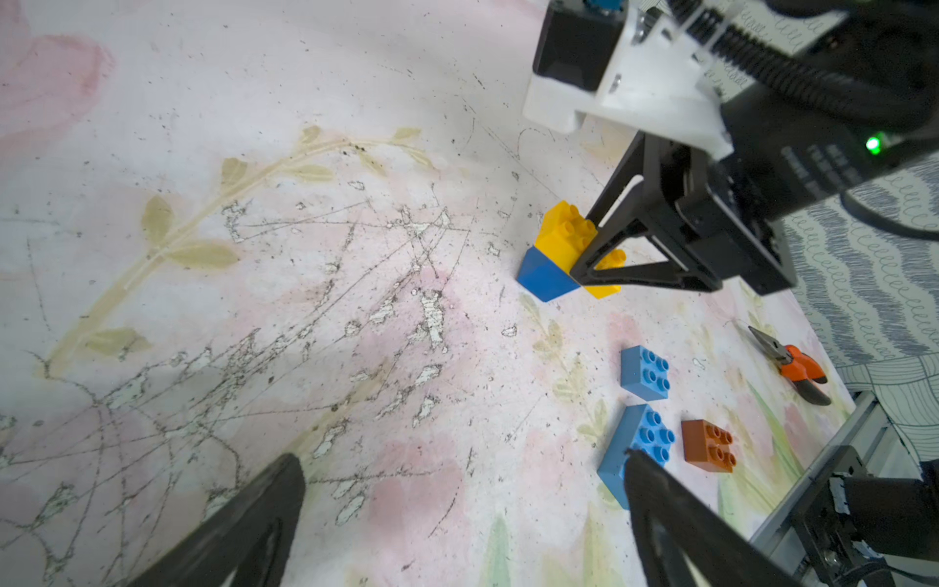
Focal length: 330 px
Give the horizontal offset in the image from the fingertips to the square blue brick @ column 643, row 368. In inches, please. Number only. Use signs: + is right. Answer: 5.8
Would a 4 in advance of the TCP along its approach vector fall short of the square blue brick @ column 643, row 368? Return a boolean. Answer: True
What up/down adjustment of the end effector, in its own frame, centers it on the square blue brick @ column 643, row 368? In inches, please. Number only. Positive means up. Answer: -3.5
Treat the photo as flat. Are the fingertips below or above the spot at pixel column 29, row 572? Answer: Above
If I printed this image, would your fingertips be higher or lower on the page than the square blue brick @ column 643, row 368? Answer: Lower
